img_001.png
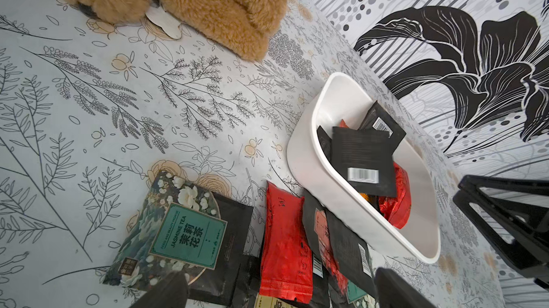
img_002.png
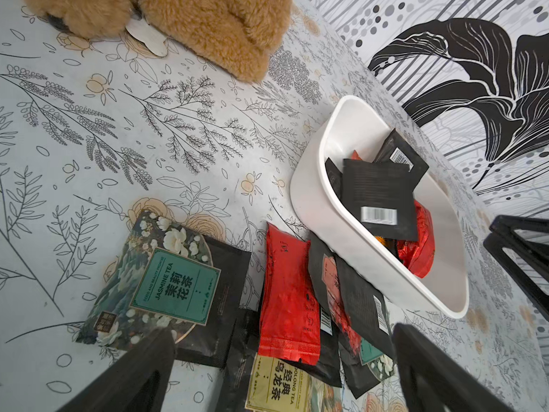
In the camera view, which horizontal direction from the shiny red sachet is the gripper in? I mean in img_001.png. left
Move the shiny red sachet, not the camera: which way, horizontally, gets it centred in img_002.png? left
